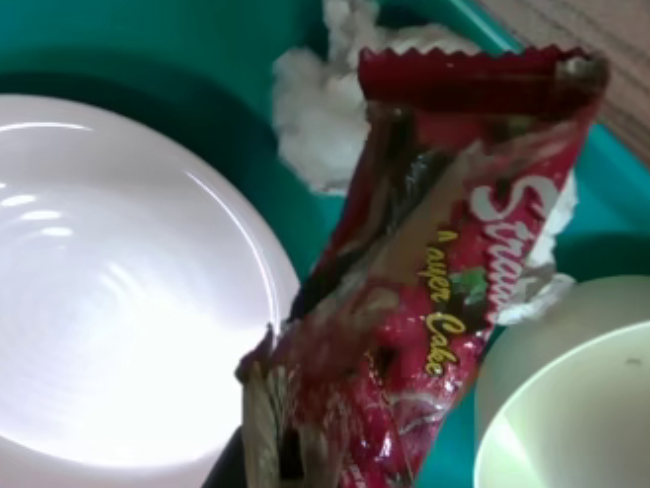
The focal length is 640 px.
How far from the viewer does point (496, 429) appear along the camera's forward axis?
0.730ft

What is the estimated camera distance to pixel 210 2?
0.20 meters

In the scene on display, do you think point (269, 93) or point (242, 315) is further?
point (242, 315)

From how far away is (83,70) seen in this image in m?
0.20

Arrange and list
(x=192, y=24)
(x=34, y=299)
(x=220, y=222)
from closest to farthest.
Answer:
(x=192, y=24)
(x=220, y=222)
(x=34, y=299)

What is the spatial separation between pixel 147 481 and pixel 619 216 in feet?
0.72

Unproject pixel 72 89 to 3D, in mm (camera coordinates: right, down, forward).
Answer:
(-85, -52, 208)

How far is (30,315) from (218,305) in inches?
2.98

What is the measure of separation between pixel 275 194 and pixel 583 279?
118mm

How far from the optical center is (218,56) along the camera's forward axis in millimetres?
205

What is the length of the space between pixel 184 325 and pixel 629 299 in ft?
0.51

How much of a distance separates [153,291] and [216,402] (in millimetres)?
57

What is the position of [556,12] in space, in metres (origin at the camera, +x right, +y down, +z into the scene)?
(0.072, -0.072, 0.204)

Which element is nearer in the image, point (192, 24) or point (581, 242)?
point (192, 24)

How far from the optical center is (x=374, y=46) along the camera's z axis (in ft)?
0.61

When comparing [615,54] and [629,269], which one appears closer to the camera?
[615,54]

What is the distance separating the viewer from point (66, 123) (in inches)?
7.97

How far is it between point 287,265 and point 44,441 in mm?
148

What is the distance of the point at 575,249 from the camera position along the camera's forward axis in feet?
0.79

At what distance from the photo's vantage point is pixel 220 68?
0.677 feet

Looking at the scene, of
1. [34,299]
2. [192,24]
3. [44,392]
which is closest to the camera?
[192,24]

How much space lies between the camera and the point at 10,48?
0.20m

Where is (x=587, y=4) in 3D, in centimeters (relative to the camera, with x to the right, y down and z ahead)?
(8.1, -7.4, 20.3)
